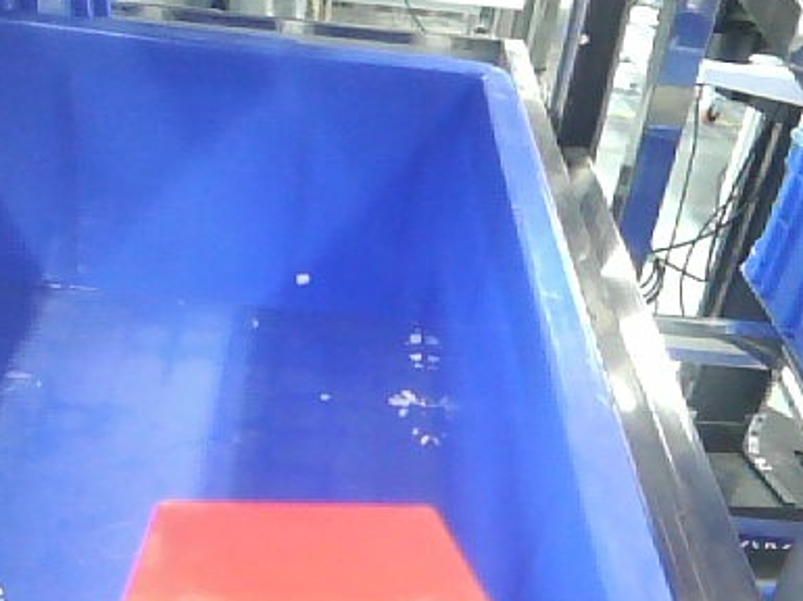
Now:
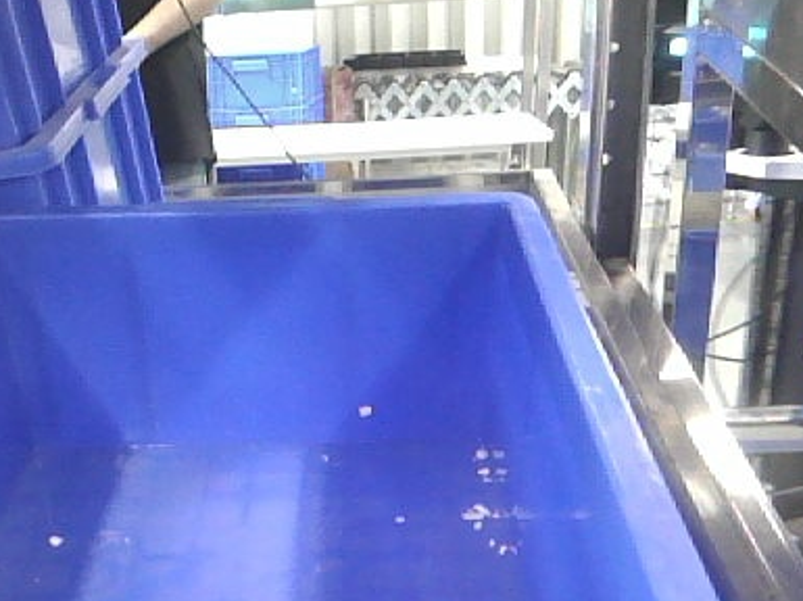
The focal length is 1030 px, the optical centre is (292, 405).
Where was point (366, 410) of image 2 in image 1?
[303, 277]
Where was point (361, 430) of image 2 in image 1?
[296, 298]
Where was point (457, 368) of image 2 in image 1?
[403, 245]
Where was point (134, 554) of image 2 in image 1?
[44, 400]
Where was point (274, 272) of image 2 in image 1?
[224, 116]
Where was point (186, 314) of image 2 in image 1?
[124, 149]
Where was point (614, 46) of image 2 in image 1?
out of view
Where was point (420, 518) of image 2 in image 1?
[345, 398]
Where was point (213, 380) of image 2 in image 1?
[146, 226]
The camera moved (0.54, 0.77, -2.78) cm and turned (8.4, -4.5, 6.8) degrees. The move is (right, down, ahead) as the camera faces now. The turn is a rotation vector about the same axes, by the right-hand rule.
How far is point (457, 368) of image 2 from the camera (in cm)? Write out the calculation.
Match in image 1: (403, 245)
Lens distortion: small
Without the rotation = (403, 245) rotated by (-8.4, 4.5, -6.8) degrees = (473, 379)
Disparity in x = 473 - 457 = 16 px
Pixels from centre = 473 - 292 = 181 px
Depth = (focal length * move right - pixels from centre * move ahead) / disparity = (1030 * 0.54 - 181 * (-2.78)) / 16 = (556.2 - (-503.18)) / 16 = 1059.38 / 16 = 66.2 cm
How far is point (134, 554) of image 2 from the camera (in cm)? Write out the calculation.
Match in image 1: (44, 400)
Lens distortion: small
Without the rotation = (44, 400) rotated by (-8.4, 4.5, -6.8) degrees = (136, 575)
Disparity in y = 575 - 554 = 21 px
Pixels from centre = 575 - 405 = 170 px
Depth = (focal length * move down - pixels from centre * move ahead) / disparity = (1030 * 0.77 - 170 * (-2.78)) / 21 = (793.1 - (-472.6)) / 21 = 1265.7 / 21 = 60.3 cm
